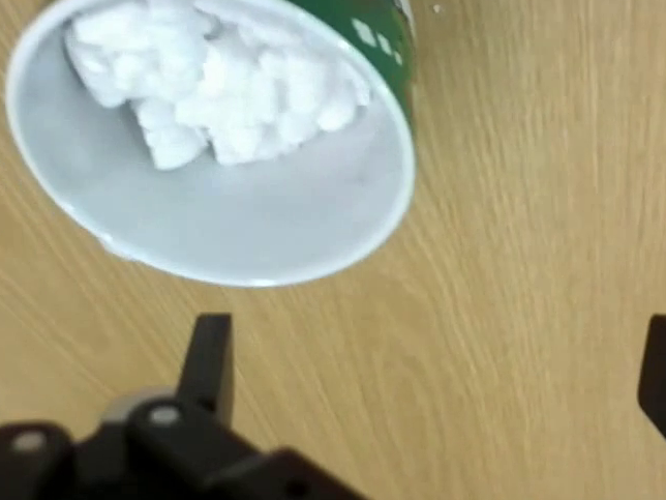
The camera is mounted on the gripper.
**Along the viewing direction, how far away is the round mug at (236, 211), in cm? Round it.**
The round mug at (236, 211) sits about 28 cm away.

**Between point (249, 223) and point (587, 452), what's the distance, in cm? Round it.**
That's roughly 36 cm.

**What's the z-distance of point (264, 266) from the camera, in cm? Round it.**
Roughly 27 cm.

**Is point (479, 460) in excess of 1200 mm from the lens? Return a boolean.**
False

